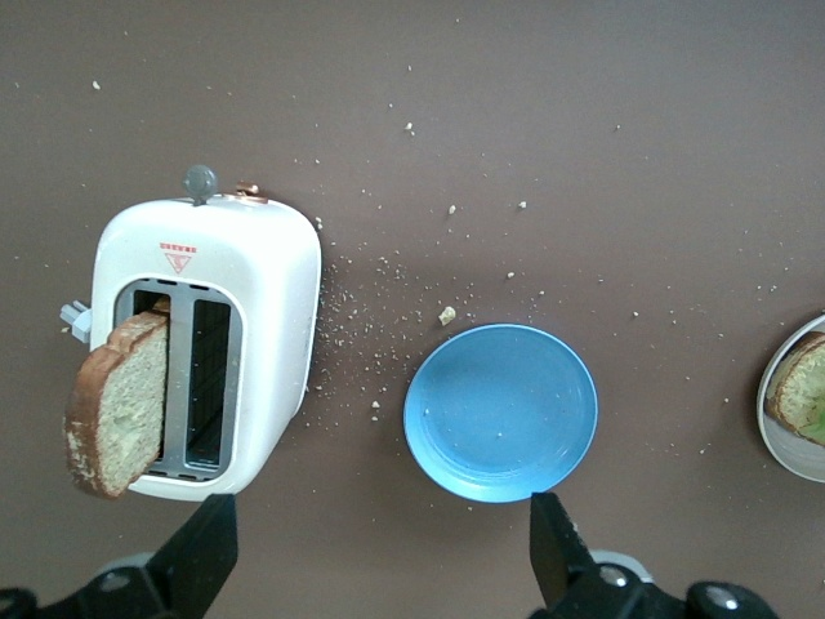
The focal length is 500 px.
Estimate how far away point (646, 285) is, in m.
0.501
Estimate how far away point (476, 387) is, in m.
0.519
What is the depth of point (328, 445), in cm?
53.9
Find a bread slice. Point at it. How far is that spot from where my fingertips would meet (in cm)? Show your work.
Where the fingertips would meet: at (385, 503), depth ≈ 16.4 cm
Bread slice: at (112, 424), depth ≈ 29.9 cm
Ahead = object depth - fingertip depth = 29.9 - 16.4 = 13.5 cm
Right of the fingertips ≈ -17.3 cm
Down from the fingertips ≈ 0.4 cm
Distance = √(ahead² + right² + down²) = √(13.5² + (-17.3)² + 0.4²) = 21.9 cm
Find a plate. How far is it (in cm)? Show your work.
Pixel: (503, 405)
Edges: (434, 480), (568, 346)
Apparent size = √((568 - 434)² + (480 - 346)²) = 190 px
Physical size ≈ 19.7 cm
Depth = focal length · physical size / apparent size = 500 · 19.7 / 190 = 51.8 cm
